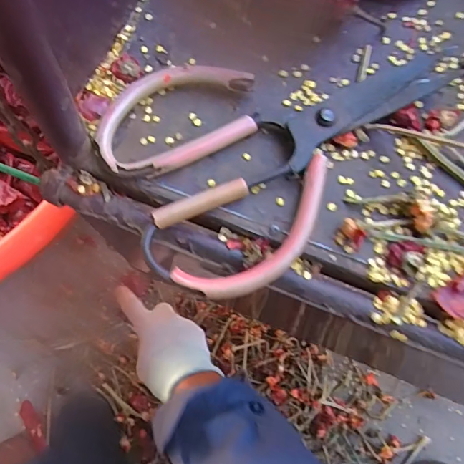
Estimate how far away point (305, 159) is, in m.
0.22
